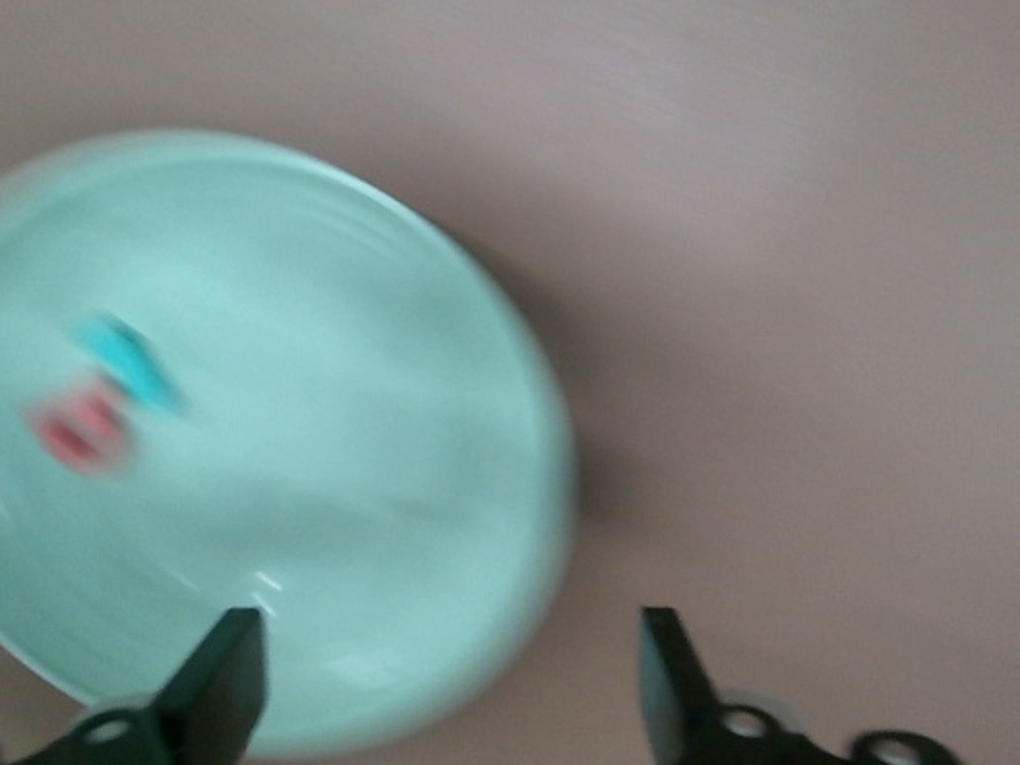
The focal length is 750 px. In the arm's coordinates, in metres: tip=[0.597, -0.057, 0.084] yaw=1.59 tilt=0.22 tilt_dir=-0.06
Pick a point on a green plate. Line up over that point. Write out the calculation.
Green plate: pixel (353, 467)
Spot straight below the gripper: (471, 464)
Error right in the picture ≈ -0.040 m
Error up in the picture ≈ -0.003 m
Picture right, in the arm's axes = (cos(yaw), sin(yaw)) = (cos(1.59), sin(1.59)) = (-0.019, 1.000)
Picture up, in the arm's axes = (-sin(yaw), cos(yaw)) = (-1.000, -0.019)
Move = error right × picture right + error up × picture up = -0.040 × (-0.019, 1.000) + (-0.003) × (-1.000, -0.019) = (0.004, -0.040) m
Goal = tip + move = (0.597, -0.057) + (0.004, -0.040) = (0.601, -0.097) m
Distance to move = √(0.004² + (-0.040)²) = 0.040 m
Lined up to begin with (within 0.02 m)? 0.040 ≥ 0.02, so no
